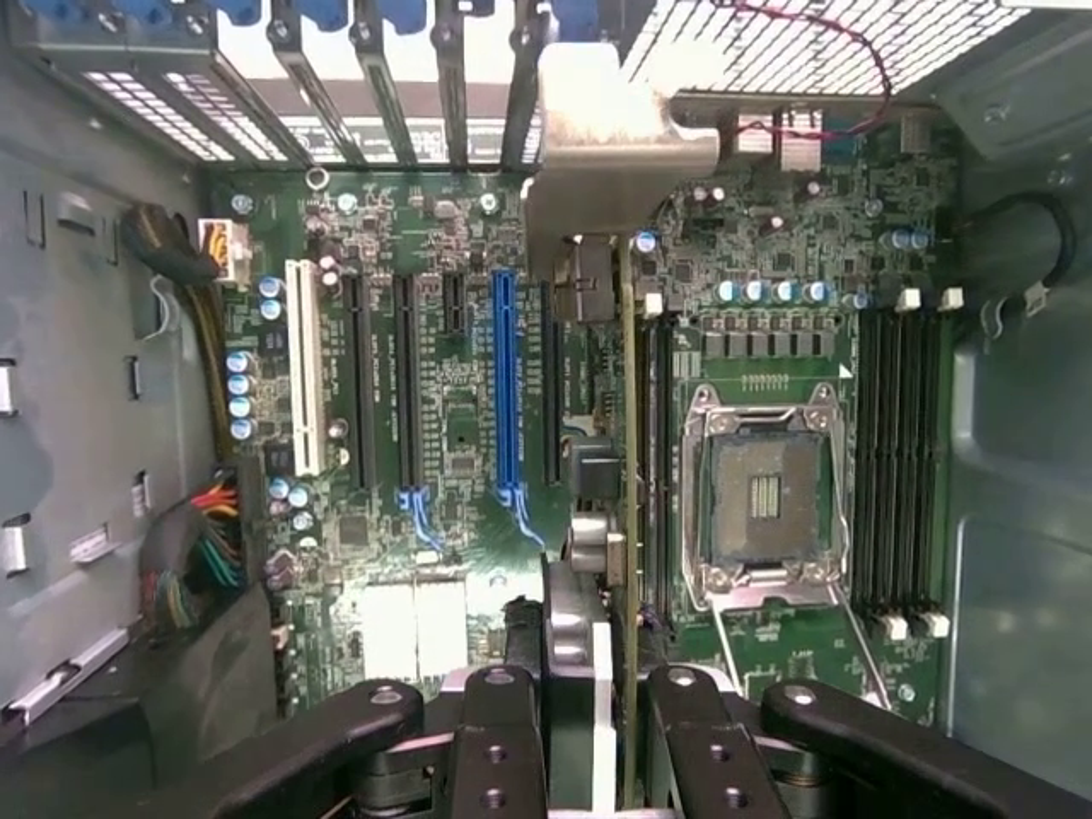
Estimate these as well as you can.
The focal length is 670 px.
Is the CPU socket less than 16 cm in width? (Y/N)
Y.
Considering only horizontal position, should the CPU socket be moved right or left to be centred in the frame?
left
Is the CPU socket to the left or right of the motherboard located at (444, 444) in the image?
right
